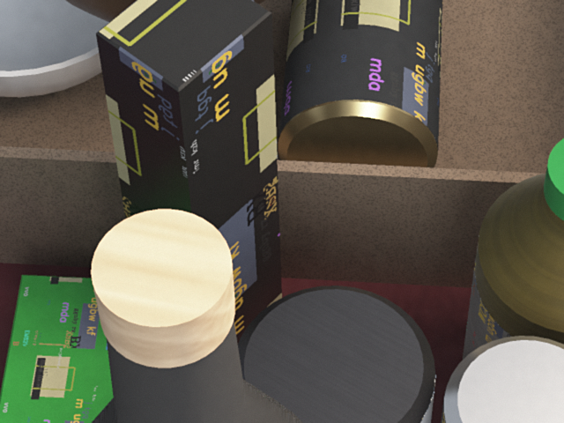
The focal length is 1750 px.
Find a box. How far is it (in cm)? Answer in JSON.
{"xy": [200, 127], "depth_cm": 56.3}
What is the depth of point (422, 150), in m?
0.71
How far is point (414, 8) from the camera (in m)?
0.73
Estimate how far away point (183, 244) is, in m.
0.38
